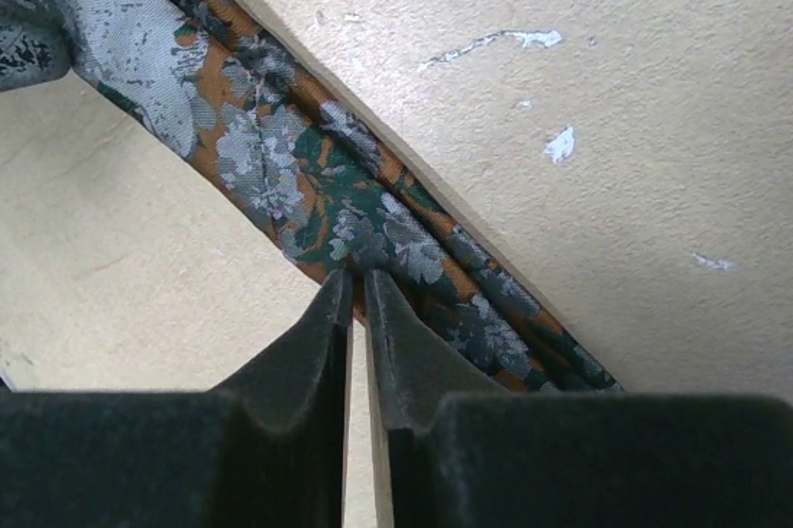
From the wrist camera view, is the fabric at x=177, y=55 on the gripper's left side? Yes.
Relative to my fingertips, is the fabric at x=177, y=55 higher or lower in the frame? In the frame, the fabric at x=177, y=55 appears higher than the fingertips.
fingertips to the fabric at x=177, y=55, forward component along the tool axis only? Something like 3.7 cm.
